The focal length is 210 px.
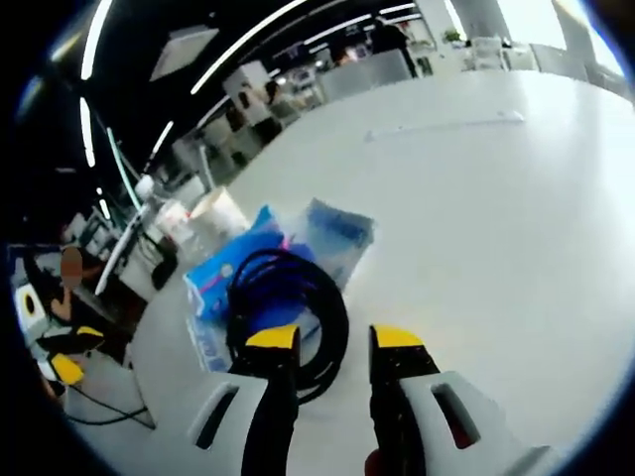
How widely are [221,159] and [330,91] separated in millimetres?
3945

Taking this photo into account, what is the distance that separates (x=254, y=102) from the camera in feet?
8.67

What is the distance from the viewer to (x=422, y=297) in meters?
0.13

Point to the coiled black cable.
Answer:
(288,316)

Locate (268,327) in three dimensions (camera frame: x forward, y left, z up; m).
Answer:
(0.156, 0.049, -0.078)

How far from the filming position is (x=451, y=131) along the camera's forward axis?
25.1 cm

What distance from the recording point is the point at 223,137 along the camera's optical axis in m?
3.84

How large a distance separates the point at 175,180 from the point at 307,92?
3.49 m

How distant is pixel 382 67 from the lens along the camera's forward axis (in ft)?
2.34

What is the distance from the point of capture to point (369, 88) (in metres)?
0.79

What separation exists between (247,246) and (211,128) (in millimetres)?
4913

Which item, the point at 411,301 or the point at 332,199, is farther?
the point at 332,199

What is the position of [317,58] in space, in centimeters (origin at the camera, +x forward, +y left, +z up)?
(254.3, 16.7, 284.1)

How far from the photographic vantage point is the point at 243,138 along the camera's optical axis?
364.8 cm

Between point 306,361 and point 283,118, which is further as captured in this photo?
point 283,118

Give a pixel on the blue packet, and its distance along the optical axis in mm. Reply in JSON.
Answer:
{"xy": [220, 270], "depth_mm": 214}

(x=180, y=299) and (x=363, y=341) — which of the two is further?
(x=180, y=299)

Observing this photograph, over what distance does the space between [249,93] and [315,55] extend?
1.24 m

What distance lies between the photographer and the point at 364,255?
6.25 inches
